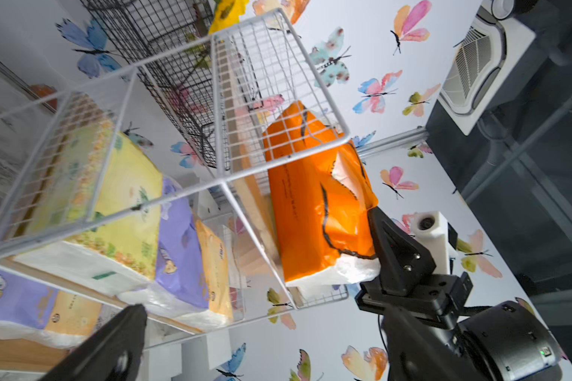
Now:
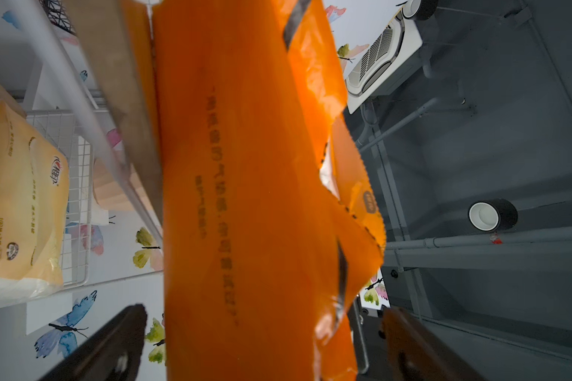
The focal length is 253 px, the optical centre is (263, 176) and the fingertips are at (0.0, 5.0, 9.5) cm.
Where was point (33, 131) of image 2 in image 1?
[210, 232]
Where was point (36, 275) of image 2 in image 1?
[222, 312]
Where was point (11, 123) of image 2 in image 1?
[204, 230]
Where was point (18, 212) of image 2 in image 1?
[212, 275]
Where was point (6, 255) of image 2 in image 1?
[211, 298]
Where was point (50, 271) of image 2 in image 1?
[227, 309]
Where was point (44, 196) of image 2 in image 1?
[219, 266]
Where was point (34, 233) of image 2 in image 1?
[218, 287]
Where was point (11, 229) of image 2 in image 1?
[211, 285]
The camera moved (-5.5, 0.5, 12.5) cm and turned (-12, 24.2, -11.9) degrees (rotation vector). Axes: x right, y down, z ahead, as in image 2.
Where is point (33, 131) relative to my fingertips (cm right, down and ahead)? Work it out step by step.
In image 1: (210, 232)
Lens distortion: small
Without the rotation = (210, 232) rotated by (12, -24.2, 11.9) degrees = (75, 157)
Parallax in x = 75 − 33 = 42 px
Pixels from centre = 75 − 263 = -188 px
Depth = (focal length × move right − pixels from centre × move ahead) / parallax = (253 × (-5.5) − (-188) × 12.5) / 42 = (-1391.5 − (-2350)) / 42 = 958.5 / 42 = 22.8 cm
Right of the camera ≈ -20.8 cm
Down from the camera ≈ -3.8 cm
Offset = (right, down, depth) − fingertips = (-20.8, -3.8, 22.8) − (0.0, 5.0, 9.5) = (-20.8, -8.8, 13.3) cm
Would closing now pinch that exact spot? no
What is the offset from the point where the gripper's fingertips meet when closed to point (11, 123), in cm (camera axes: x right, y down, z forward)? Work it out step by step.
In image 1: (204, 230)
Lens distortion: small
Without the rotation = (204, 230) rotated by (12, -24.2, 11.9) degrees = (66, 153)
Parallax in x = 66 − 11 = 55 px
Pixels from centre = 66 − 263 = -197 px
Depth = (focal length × move right − pixels from centre × move ahead) / parallax = (253 × (-5.5) − (-197) × 12.5) / 55 = (-1391.5 − (-2462.5)) / 55 = 1071 / 55 = 19.5 cm
Right of the camera ≈ -19.6 cm
Down from the camera ≈ -3.8 cm
Offset = (right, down, depth) − fingertips = (-19.6, -3.8, 19.5) − (0.0, 5.0, 9.5) = (-19.6, -8.8, 10.0) cm
Would closing now pinch that exact spot? no
